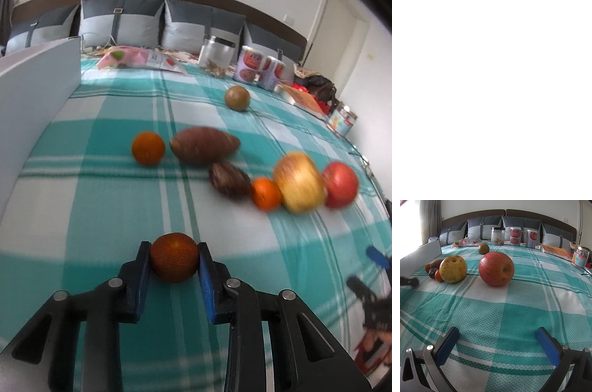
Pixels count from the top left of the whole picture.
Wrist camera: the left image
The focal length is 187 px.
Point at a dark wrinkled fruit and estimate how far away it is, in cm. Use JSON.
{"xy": [229, 180], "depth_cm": 15.3}
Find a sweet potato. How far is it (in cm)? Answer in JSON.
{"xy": [204, 145], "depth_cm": 16.4}
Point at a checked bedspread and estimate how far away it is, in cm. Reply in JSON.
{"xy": [84, 211], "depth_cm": 13.7}
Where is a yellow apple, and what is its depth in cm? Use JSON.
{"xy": [299, 181], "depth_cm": 14.5}
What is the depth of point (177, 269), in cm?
10.0
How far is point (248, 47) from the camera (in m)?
0.357
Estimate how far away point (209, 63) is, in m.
0.397
